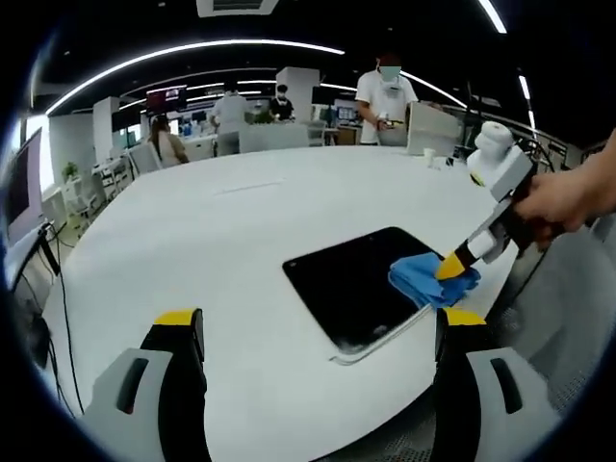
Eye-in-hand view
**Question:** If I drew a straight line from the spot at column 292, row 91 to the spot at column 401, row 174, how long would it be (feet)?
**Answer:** 17.0 ft

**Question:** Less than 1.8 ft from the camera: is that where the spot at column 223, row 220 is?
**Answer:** yes

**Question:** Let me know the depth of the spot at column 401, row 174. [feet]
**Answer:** 2.5 ft

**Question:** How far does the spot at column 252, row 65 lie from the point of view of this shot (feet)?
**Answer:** 13.2 ft

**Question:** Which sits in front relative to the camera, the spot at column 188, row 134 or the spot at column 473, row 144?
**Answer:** the spot at column 473, row 144

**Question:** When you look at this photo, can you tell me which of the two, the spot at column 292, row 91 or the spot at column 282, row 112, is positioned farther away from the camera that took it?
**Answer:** the spot at column 292, row 91

